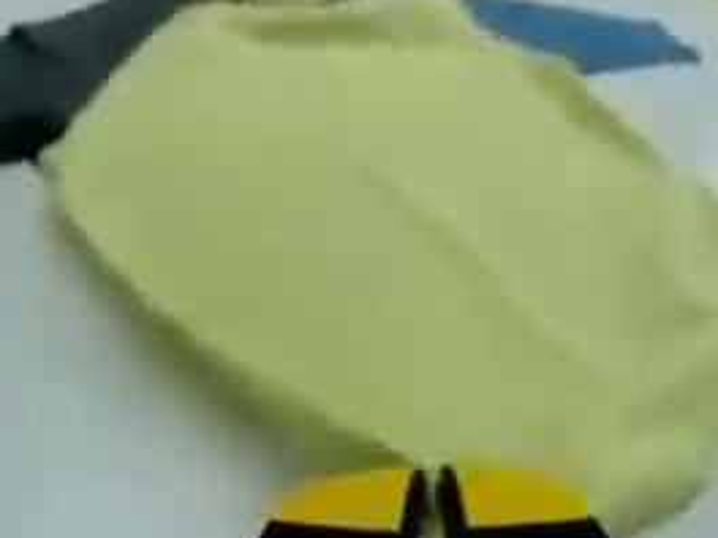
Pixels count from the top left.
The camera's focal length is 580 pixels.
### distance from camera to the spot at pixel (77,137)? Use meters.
0.235 meters

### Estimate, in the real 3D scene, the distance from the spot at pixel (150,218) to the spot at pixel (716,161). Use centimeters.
39.8 centimeters

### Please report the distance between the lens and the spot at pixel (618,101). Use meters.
0.407 meters

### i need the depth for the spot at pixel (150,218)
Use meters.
0.218 meters

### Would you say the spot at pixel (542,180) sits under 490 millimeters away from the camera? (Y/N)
Y

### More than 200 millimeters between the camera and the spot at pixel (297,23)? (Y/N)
Y

